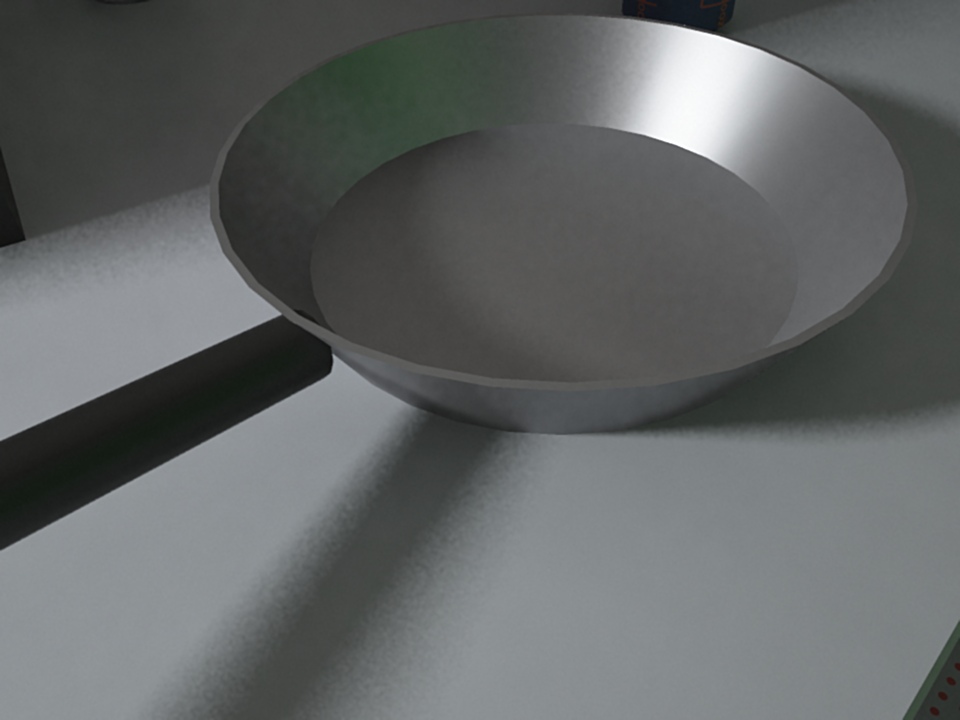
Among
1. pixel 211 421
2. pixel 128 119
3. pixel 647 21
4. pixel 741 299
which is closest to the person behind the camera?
pixel 211 421

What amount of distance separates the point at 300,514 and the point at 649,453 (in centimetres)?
10.5

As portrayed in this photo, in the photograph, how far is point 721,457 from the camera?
0.808ft

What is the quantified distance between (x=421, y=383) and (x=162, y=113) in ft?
0.90

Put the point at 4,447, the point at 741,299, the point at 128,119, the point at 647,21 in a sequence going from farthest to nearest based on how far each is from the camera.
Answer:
the point at 128,119, the point at 647,21, the point at 741,299, the point at 4,447

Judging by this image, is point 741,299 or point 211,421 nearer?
point 211,421

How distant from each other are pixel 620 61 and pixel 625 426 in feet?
0.66

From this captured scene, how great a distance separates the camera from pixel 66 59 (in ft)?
1.53

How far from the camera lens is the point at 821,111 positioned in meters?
0.32

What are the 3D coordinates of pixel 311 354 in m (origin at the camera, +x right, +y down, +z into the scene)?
(-0.047, -0.002, 0.227)

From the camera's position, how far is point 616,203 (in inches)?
13.28

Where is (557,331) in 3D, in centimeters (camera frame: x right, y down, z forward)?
(2.7, -1.0, 28.3)

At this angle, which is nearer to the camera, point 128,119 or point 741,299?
point 741,299

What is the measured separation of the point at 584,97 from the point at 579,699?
0.28m

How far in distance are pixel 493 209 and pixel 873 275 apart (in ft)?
0.50

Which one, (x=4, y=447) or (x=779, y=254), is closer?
(x=4, y=447)

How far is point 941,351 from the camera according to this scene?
276mm

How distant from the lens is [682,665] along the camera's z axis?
0.20 meters

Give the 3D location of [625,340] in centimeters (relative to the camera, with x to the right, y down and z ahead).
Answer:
(4.9, -0.7, 27.8)

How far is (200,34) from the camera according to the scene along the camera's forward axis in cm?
48.4

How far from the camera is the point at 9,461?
6.98 inches

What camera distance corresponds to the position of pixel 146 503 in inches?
9.49

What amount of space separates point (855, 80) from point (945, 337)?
0.19m
